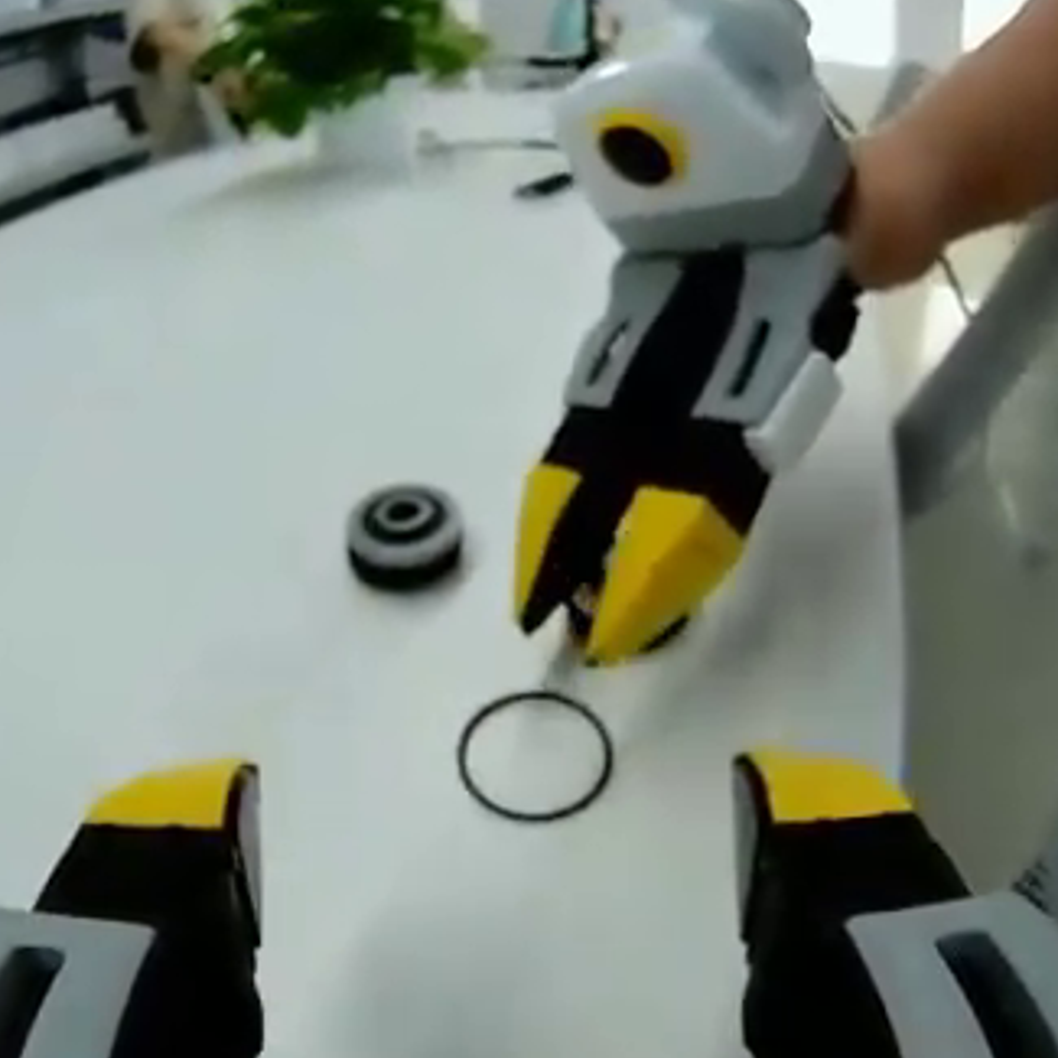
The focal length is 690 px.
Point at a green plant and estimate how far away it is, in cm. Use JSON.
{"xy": [320, 43], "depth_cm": 71.1}
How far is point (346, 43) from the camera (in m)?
0.71
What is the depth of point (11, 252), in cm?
72.2
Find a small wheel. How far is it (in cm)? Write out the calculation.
Pixel: (408, 525)
Endpoints: (346, 538), (463, 538)
Size in the image = 463 − 346 = 117 px
True size ≈ 4.1 cm
Depth = focal length × true size / size in the image = 690 × 4.1 / 117 = 24.2 cm
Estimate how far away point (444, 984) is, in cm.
12.8
